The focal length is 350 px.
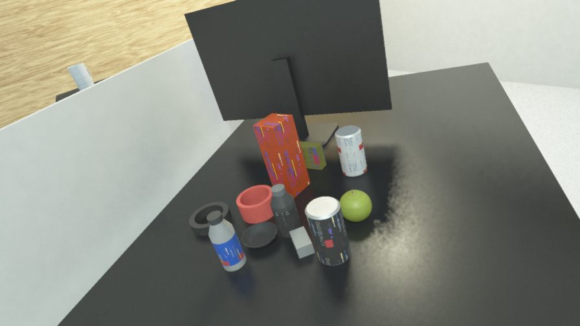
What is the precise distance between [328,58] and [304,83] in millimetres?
114

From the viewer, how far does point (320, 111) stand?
1117 millimetres

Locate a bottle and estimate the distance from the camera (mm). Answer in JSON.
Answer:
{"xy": [284, 210], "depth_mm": 733}

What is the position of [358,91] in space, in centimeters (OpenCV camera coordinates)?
(20.4, -21.2, 102.8)

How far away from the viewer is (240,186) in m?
1.018

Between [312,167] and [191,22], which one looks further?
[191,22]

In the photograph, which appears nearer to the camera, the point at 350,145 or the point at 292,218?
the point at 292,218

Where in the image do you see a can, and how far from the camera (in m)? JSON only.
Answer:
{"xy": [328, 230], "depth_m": 0.620}

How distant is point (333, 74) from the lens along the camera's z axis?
3.384 feet

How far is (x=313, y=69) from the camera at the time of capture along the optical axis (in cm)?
104.8

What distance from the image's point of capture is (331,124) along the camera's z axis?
1212 millimetres

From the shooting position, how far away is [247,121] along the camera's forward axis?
4.858 feet

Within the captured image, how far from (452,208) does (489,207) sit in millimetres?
67

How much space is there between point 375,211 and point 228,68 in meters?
0.707

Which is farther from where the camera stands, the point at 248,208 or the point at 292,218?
the point at 248,208

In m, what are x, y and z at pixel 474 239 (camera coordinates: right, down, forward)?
(0.339, 0.140, 0.638)

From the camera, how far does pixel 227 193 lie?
1.001 m

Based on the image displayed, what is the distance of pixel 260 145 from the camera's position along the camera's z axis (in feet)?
2.851

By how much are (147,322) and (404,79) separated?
125.6 centimetres
